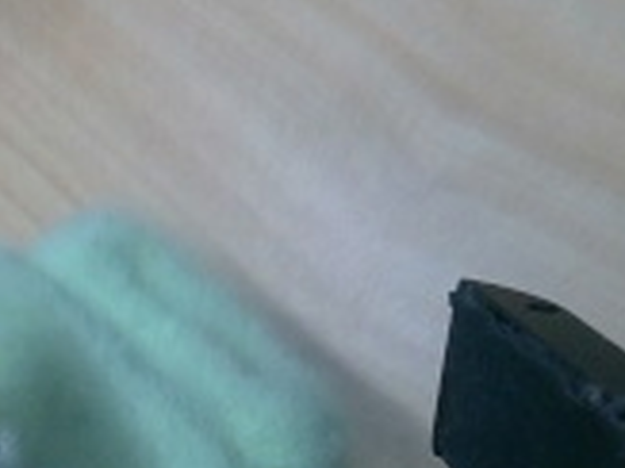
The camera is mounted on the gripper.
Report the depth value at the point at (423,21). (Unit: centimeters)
19.2
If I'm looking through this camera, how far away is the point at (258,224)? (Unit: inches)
6.6
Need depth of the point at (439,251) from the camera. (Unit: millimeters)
163
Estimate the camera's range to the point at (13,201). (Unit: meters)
0.176
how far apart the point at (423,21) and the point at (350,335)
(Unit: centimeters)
7.5
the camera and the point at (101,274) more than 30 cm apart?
No
